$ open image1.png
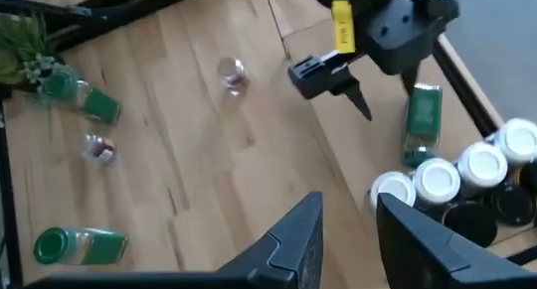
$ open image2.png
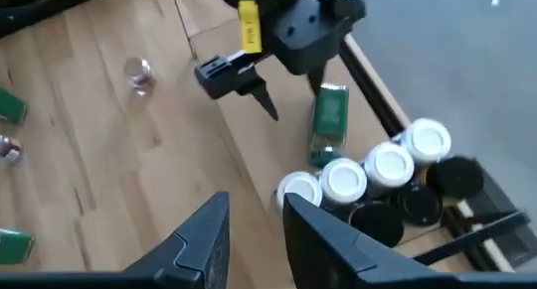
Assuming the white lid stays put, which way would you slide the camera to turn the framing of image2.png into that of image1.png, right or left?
Left.
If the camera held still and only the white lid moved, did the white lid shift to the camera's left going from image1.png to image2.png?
Yes.
